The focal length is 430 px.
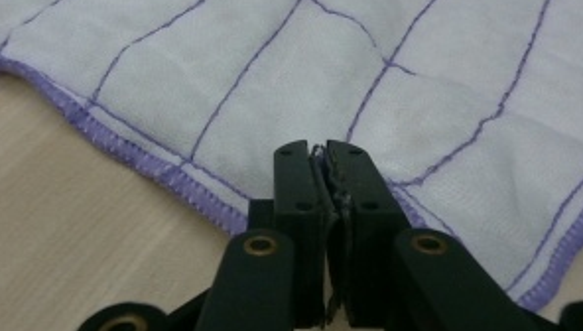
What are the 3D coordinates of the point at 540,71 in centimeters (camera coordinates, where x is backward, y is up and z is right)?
(-17.0, 3.8, 10.0)

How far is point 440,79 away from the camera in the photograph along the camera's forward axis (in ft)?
0.534

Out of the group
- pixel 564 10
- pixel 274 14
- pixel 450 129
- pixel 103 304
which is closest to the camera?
pixel 103 304

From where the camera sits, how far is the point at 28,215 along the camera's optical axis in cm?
12.0

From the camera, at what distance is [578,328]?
57 mm

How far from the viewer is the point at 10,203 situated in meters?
0.121

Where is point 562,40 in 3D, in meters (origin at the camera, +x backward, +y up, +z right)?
(-0.182, 0.054, 0.116)

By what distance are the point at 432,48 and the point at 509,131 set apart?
44 millimetres

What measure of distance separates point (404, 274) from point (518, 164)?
0.332ft

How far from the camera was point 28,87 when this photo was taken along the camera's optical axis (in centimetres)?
14.2

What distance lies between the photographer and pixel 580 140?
154 mm

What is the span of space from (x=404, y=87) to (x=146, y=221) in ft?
0.334

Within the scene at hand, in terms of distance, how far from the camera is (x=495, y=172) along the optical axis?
0.144 metres

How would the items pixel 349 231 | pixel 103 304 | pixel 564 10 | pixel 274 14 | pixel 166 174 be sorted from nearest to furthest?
pixel 349 231, pixel 103 304, pixel 166 174, pixel 274 14, pixel 564 10

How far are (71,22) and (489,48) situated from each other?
6.54 inches

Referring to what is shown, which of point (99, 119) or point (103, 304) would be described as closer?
point (103, 304)

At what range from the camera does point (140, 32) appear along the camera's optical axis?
6.30 inches

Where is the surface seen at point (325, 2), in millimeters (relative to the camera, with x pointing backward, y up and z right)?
(-179, 69, 15)

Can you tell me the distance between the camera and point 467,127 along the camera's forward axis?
15.2 centimetres

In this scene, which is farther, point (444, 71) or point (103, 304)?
point (444, 71)

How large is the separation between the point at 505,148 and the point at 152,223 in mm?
119

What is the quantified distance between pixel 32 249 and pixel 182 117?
5.8 centimetres
